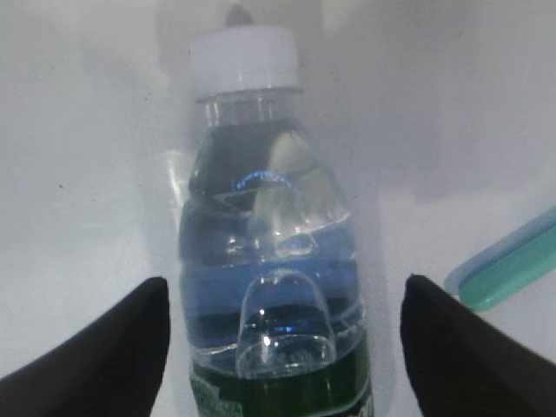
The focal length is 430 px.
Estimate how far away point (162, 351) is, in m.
0.11
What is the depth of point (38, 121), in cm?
15.4
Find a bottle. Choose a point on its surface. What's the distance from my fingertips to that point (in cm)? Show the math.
Where the fingertips would meet: pixel (286, 306), depth ≈ 12.0 cm
Bottle: pixel (274, 312), depth ≈ 12.2 cm
Forward = object depth - fingertip depth = 12.2 - 12.0 = 0.2 cm
Right of the fingertips ≈ -0.3 cm
Down from the fingertips ≈ 0.2 cm
Straight-line distance = sqrt(forward^2 + right^2 + down^2) = sqrt(0.2^2 + (-0.3)^2 + 0.2^2) = 0.4 cm
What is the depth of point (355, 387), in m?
0.13
